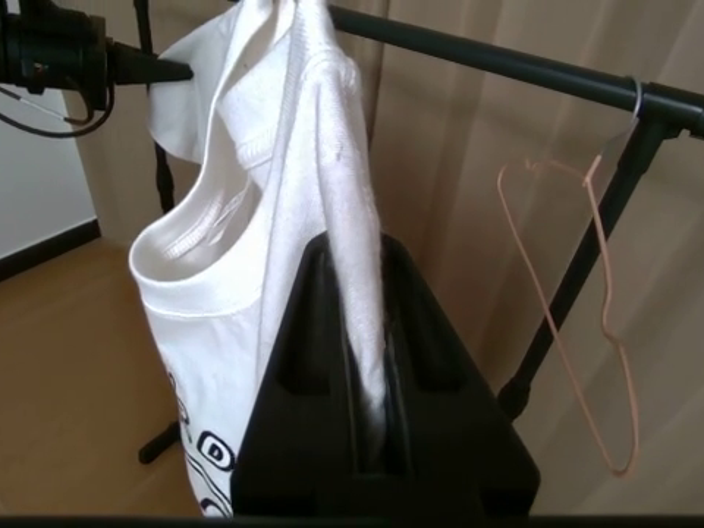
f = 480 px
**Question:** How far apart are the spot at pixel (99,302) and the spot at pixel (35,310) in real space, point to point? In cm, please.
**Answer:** 20.7 cm

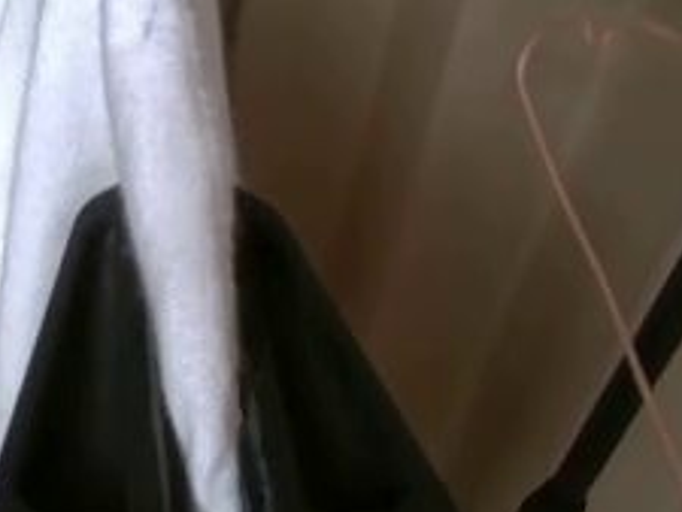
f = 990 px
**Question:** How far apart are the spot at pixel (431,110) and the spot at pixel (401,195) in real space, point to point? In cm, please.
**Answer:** 9.6 cm

